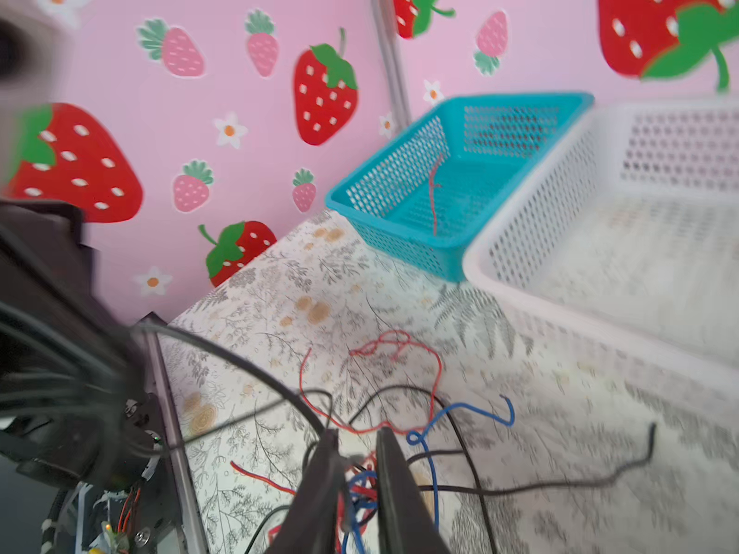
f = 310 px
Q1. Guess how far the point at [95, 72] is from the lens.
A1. 439 millimeters

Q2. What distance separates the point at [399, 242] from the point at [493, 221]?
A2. 133 millimeters

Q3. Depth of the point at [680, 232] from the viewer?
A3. 372 millimeters

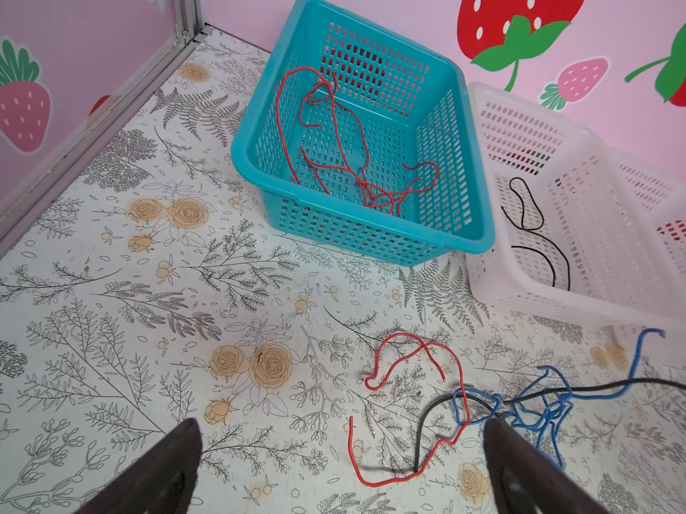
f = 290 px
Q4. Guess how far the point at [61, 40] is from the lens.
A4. 325 millimeters

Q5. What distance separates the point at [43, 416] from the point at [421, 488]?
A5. 311 millimeters

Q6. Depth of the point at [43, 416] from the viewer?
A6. 209 millimeters

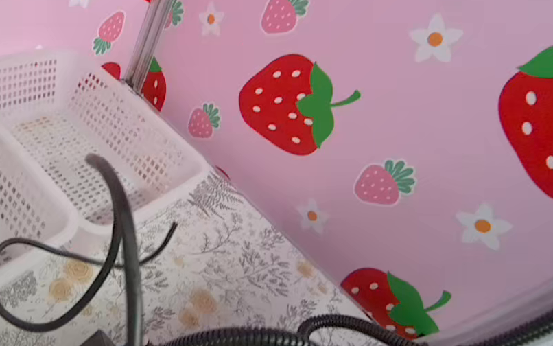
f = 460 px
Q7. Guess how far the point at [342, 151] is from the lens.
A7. 846 millimeters

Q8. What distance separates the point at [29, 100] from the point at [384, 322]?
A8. 709 millimeters

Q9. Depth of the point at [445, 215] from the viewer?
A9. 798 millimeters

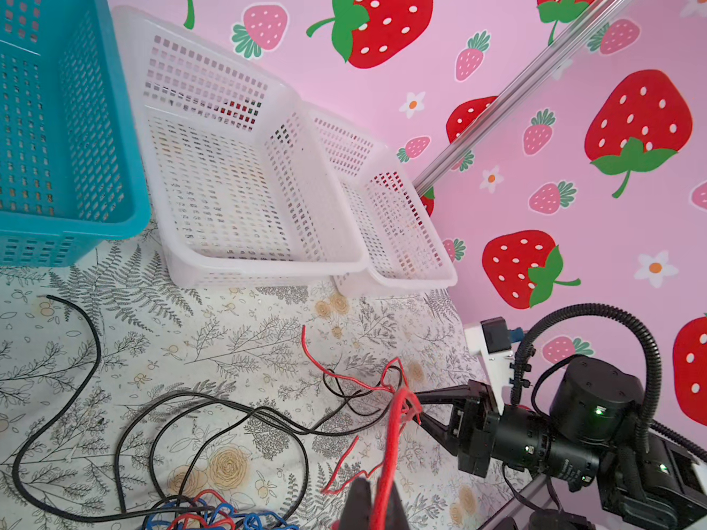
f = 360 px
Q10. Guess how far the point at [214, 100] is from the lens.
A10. 581 millimeters

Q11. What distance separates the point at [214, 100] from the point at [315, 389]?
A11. 434 millimeters

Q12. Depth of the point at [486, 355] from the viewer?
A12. 365 millimeters

